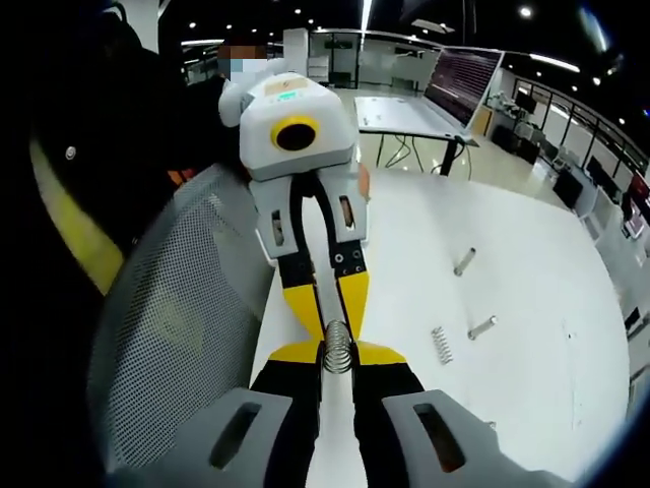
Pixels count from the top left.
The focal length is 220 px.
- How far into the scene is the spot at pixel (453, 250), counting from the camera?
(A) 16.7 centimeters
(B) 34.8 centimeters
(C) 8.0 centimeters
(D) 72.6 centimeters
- B
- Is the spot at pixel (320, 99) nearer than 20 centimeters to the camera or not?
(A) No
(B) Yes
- B
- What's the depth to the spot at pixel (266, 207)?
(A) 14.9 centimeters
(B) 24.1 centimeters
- A
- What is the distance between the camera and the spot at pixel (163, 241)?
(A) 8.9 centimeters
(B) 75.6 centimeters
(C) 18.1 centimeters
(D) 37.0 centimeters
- C
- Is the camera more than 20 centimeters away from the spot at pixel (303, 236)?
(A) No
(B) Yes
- A
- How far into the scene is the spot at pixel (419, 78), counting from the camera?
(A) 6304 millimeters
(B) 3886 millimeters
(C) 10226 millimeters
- B
